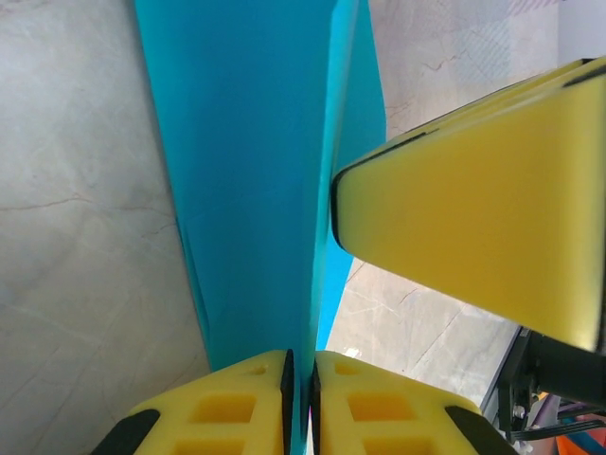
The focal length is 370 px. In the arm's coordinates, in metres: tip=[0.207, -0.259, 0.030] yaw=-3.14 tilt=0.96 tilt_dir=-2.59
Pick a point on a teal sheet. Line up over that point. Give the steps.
Teal sheet: at (256, 190)
Spot straight below the gripper: (258, 356)
Gap right in the image ≈ -0.007 m
Gap up in the image ≈ 0.045 m
Image right, in the arm's axes = (cos(yaw), sin(yaw)) = (cos(-3.14), sin(-3.14)) = (-1.000, -0.002)
Image up, in the arm's axes = (-sin(yaw), cos(yaw)) = (0.002, -1.000)
Move = gap right · image right + gap up · image up = -0.007 · (-1.000, -0.002) + 0.045 · (0.002, -1.000) = (0.007, -0.045) m
Goal = tip + move = (0.207, -0.259) + (0.007, -0.045) = (0.214, -0.304) m
Length of the move = √(0.007² + (-0.045)²) = 0.046 m
Already lined up (within 0.02 m)? 0.046 ≥ 0.02, so no
